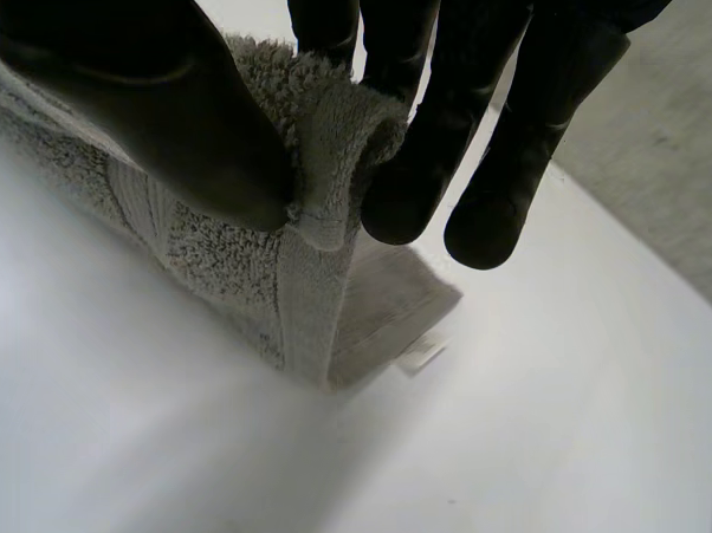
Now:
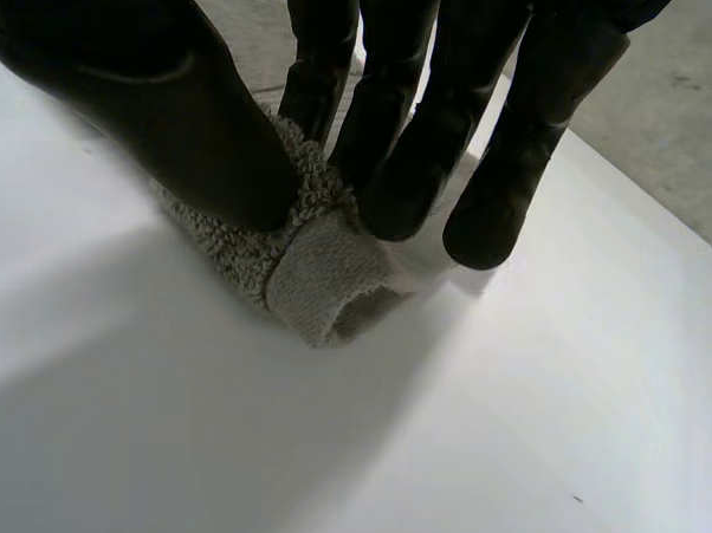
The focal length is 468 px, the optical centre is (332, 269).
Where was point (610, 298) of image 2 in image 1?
[531, 361]
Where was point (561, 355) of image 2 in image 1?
[470, 411]
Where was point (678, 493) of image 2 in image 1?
[529, 500]
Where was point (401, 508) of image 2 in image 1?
[343, 503]
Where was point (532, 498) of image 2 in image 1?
[421, 500]
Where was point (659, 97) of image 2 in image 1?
[643, 152]
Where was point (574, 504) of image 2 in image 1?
[448, 504]
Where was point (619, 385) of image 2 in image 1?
[510, 430]
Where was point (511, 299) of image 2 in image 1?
[442, 374]
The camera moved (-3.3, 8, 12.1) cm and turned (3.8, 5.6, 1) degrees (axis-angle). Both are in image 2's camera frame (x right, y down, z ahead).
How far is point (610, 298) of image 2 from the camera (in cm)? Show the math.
Same point in image 1: (531, 361)
Lens distortion: small
Without the rotation = (531, 361) rotated by (-3.8, -5.6, -1) degrees = (483, 387)
Disparity in x = 483 − 610 = -127 px
Pixels from centre = 483 − 332 = 151 px
Depth = (focal length × move right − pixels from centre × move ahead) / disparity = (468 × (-3.3) − 151 × 12.1) / (-127) = (-1544.4 − 1827.1) / (-127) = -3371.5 / (-127) = 26.5 cm
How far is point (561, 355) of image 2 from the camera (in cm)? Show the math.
Same point in image 1: (470, 411)
Lens distortion: small
Without the rotation = (470, 411) rotated by (-3.8, -5.6, -1) degrees = (427, 440)
Disparity in x = 427 − 561 = -134 px
Pixels from centre = 427 − 332 = 95 px
Depth = (focal length × move right − pixels from centre × move ahead) / disparity = (468 × (-3.3) − 95 × 12.1) / (-134) = (-1544.4 − 1149.5) / (-134) = -2693.9 / (-134) = 20.1 cm
